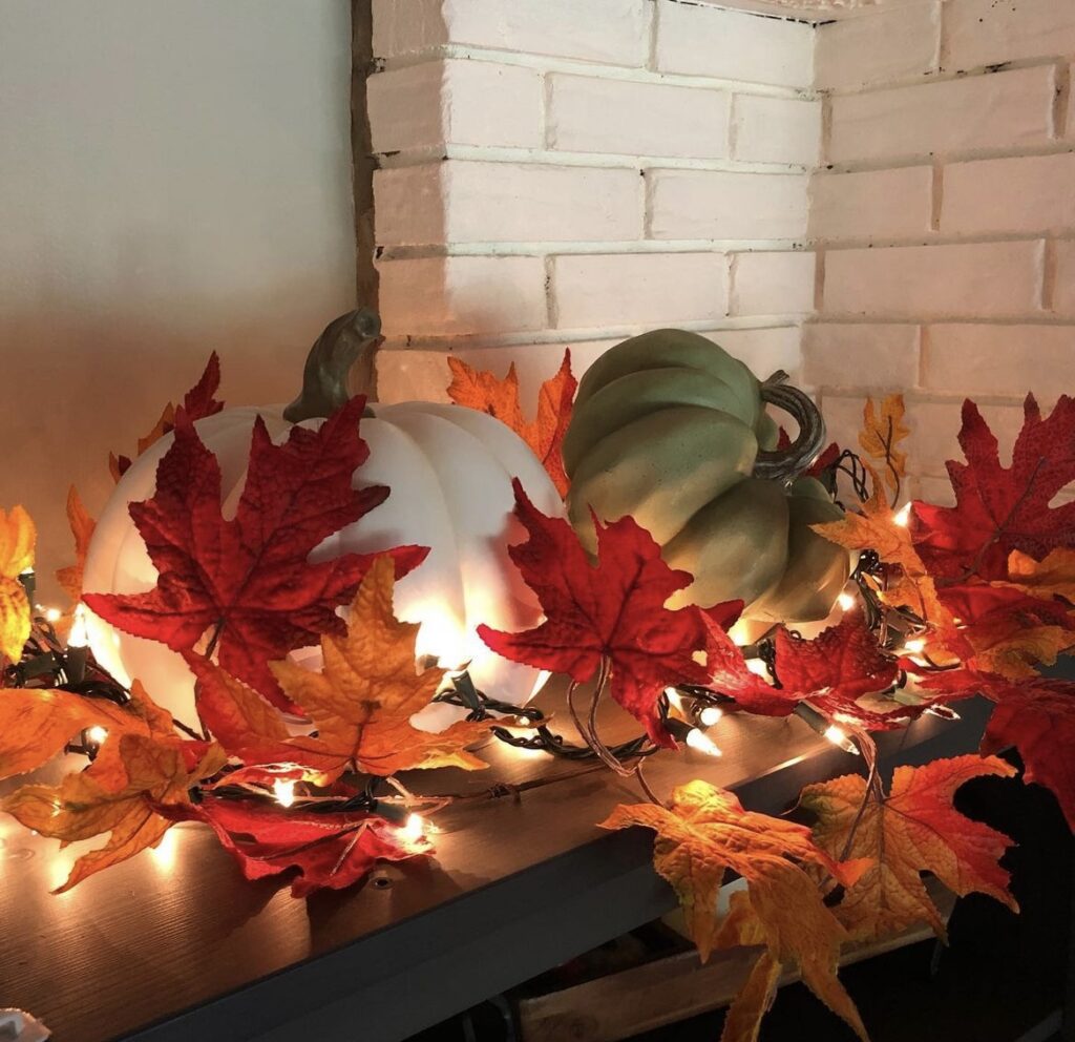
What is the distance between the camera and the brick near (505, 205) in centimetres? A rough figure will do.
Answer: 124 cm.
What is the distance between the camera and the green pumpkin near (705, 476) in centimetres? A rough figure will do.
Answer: 99 cm.
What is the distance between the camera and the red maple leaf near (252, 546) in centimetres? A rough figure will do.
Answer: 85 cm.
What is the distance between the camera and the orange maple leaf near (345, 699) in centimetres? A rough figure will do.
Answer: 80 cm.
